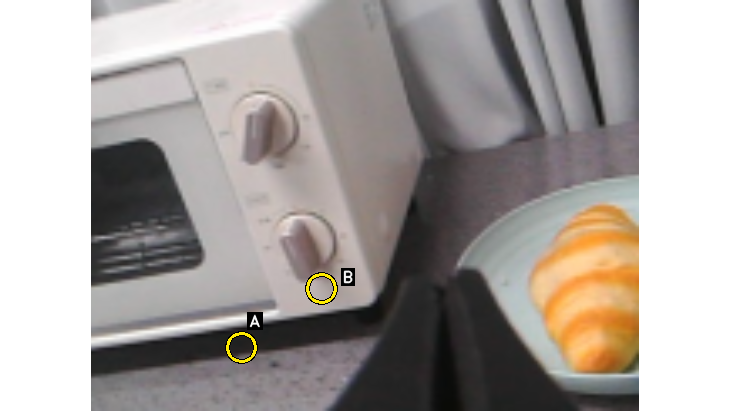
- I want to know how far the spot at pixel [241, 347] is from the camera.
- It's 52.1 cm away.
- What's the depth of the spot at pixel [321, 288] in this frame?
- Looks like 47.2 cm.
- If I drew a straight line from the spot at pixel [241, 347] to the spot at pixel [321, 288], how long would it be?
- Approximately 8.3 cm.
